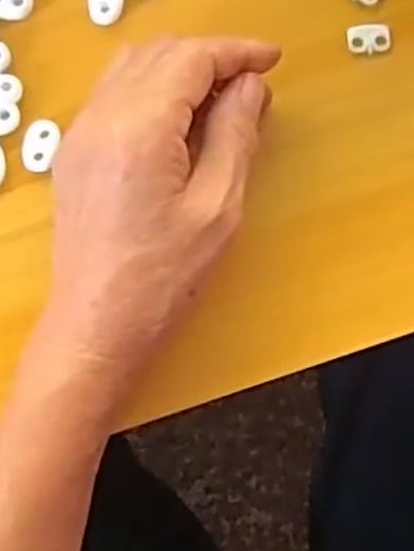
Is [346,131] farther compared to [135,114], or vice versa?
[346,131]

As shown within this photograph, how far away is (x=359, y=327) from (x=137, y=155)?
0.426 feet

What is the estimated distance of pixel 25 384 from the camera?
1.000 ft

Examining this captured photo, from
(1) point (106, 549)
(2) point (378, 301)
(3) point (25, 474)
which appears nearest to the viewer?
(3) point (25, 474)

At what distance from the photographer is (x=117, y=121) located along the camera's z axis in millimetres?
298

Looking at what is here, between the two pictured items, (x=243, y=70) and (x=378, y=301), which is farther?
(x=378, y=301)

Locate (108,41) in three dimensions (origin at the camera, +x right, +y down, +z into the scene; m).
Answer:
(-0.044, -0.105, 0.371)

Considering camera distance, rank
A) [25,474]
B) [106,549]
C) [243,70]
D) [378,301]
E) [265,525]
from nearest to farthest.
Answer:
[25,474], [243,70], [378,301], [106,549], [265,525]

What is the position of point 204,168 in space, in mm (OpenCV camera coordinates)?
(-1, -40, 313)

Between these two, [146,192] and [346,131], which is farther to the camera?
[346,131]

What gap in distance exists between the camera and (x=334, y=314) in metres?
0.360

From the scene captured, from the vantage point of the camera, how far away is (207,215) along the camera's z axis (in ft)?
0.994

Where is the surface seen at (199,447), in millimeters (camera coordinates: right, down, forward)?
(-9, 177, 860)

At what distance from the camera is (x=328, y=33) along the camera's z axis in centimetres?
37.2

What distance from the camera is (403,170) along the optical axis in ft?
1.208

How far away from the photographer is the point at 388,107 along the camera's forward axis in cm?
37.0

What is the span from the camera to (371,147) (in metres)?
0.369

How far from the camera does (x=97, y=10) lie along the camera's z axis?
0.369 meters

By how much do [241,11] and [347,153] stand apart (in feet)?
0.262

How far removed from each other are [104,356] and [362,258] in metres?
0.127

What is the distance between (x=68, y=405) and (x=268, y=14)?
0.644 ft

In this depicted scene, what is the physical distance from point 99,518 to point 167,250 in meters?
0.248

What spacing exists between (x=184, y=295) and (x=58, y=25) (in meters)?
0.147
